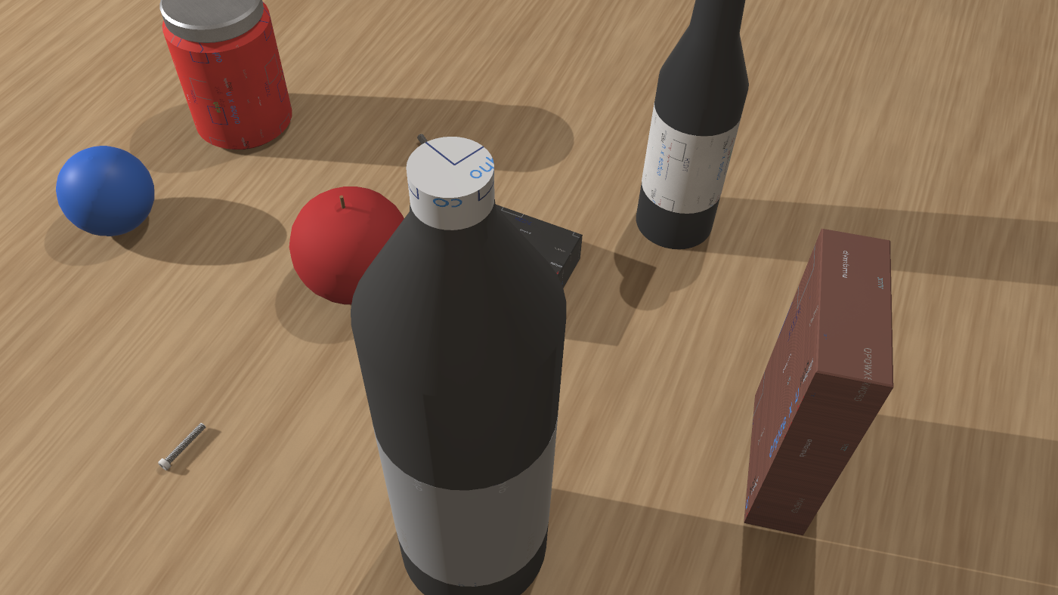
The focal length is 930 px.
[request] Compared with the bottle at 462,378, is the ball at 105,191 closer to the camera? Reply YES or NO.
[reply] NO
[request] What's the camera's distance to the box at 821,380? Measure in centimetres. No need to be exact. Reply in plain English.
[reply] The camera is 44cm from the box at 821,380.
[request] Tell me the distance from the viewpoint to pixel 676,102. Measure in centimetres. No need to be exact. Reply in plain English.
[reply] Approximately 61cm.
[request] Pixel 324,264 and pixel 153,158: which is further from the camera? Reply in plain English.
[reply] Pixel 153,158 is the more distant one.
